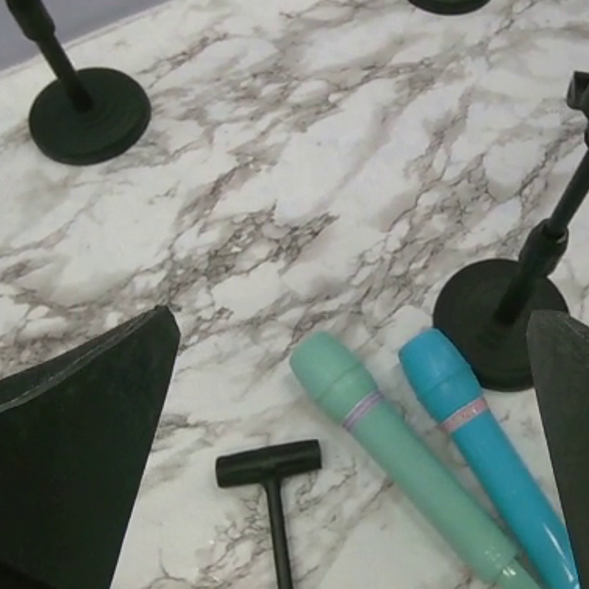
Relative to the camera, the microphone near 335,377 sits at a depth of 42.9 cm.
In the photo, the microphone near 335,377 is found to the left of the gripper.
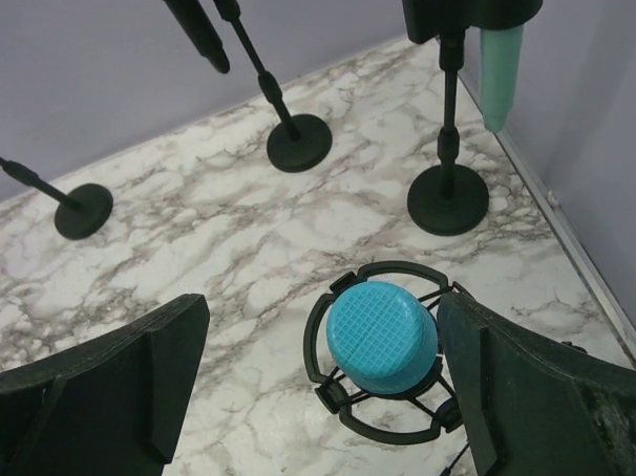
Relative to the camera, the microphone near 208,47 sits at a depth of 48.5 cm.
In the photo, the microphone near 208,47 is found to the left of the gripper.
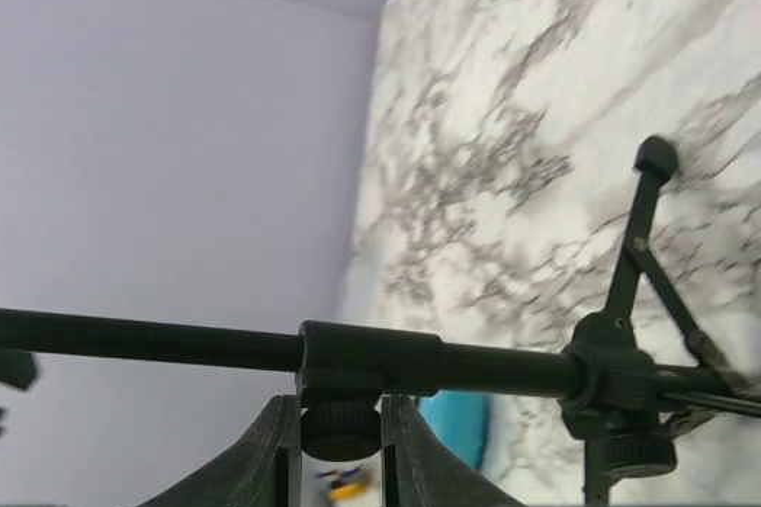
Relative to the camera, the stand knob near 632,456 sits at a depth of 17.1 cm.
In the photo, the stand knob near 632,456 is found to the right of the gripper.
